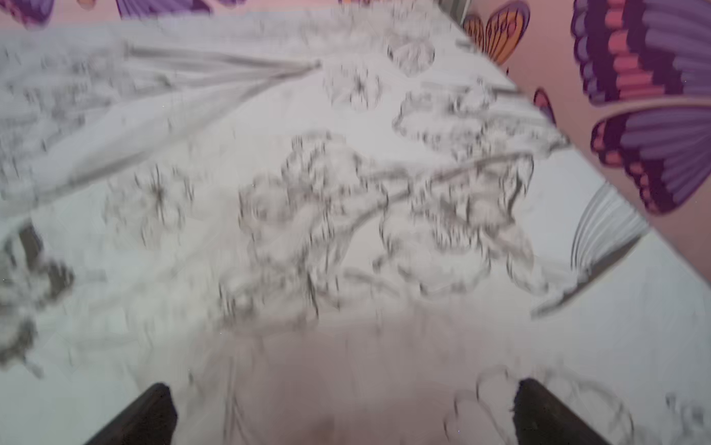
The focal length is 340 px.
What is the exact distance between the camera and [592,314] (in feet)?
0.610

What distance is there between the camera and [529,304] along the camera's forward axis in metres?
0.186

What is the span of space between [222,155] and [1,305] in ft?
0.442

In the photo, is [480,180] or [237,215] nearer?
[237,215]

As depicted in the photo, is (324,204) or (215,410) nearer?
(215,410)

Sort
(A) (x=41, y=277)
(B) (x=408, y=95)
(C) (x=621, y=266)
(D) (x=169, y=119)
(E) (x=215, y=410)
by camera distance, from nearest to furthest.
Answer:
1. (E) (x=215, y=410)
2. (A) (x=41, y=277)
3. (C) (x=621, y=266)
4. (D) (x=169, y=119)
5. (B) (x=408, y=95)

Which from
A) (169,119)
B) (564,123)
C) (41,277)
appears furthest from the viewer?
(564,123)

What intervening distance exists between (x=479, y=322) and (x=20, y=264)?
0.788 ft

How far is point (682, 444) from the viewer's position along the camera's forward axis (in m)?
0.154

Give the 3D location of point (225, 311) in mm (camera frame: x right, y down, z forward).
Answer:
(-65, 41, 171)

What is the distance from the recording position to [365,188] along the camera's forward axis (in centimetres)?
22.6

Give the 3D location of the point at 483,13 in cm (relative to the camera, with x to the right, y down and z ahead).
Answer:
(15.5, -23.8, 41.9)

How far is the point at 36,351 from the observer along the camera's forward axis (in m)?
0.152

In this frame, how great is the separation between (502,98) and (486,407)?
23.2 centimetres

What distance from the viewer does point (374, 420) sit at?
0.149 metres

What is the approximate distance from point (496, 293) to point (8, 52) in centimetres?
43.6

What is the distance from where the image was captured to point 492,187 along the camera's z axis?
23.4 centimetres

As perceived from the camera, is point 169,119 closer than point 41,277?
No

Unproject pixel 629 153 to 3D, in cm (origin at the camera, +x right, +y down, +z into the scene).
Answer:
(21.8, -5.2, 28.4)

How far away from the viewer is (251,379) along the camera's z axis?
154 millimetres

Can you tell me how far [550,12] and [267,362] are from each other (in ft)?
1.222

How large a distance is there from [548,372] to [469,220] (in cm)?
8.5

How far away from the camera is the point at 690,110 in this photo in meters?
0.238
